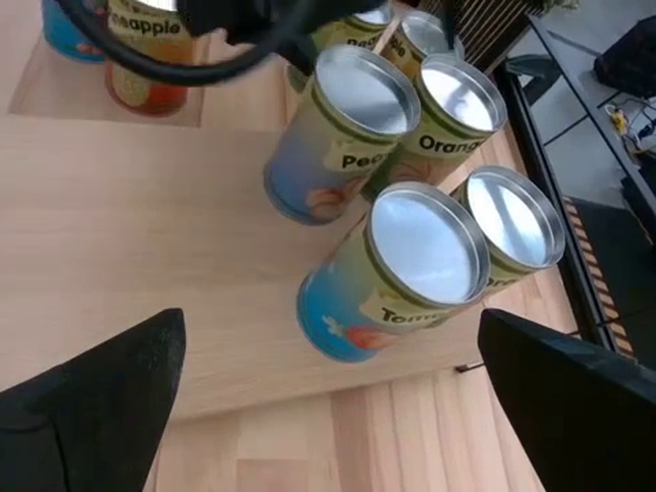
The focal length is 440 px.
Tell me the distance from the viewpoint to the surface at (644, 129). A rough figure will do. roughly 105 inches
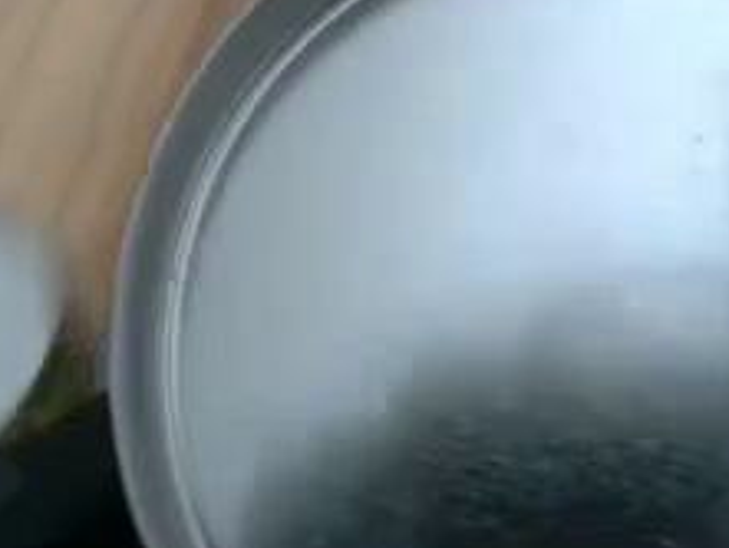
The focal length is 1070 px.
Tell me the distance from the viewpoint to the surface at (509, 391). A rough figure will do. roughly 3 inches
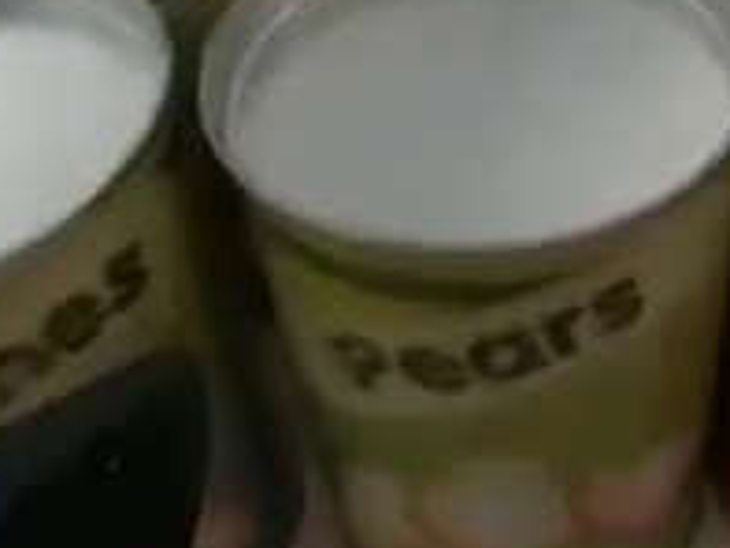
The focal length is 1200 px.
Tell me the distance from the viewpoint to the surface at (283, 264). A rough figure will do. roughly 6 inches
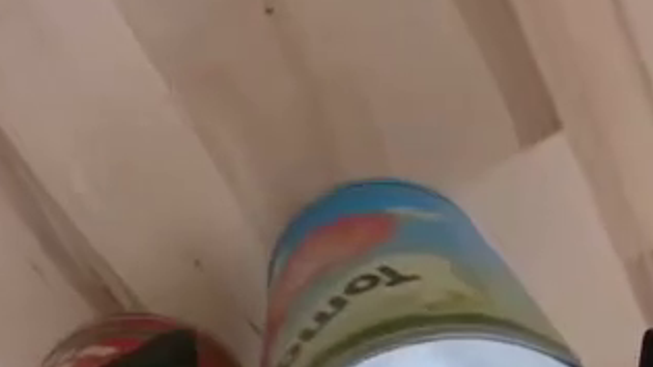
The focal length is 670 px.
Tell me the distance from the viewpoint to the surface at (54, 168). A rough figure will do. roughly 8 inches
